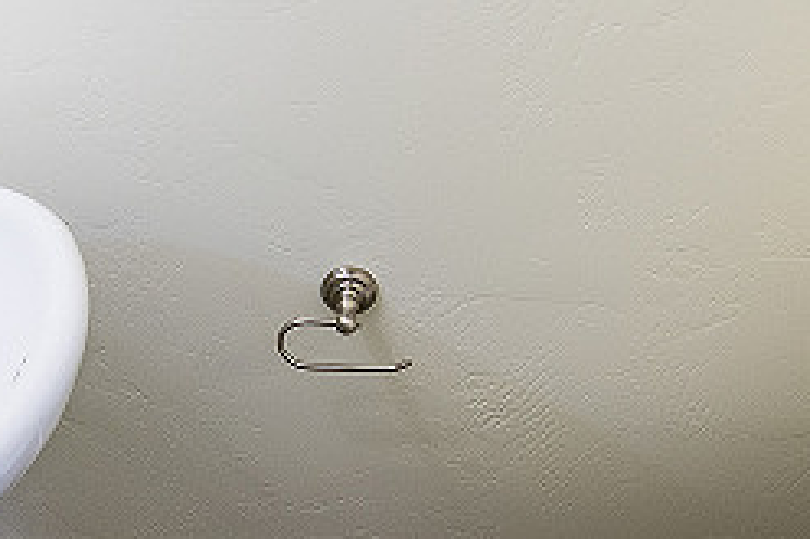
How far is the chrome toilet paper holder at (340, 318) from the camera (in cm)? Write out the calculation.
Endpoints: (279, 359), (411, 360)
Actual span ~ 16.2 cm
Span in pixels = sqrt((411 - 279)**2 + (360 - 359)**2) = 132 px
Focal length ~ 990 px
Depth = focal length * actual span / span in pixels = 990 * 16.2 / 132 = 121.5 cm
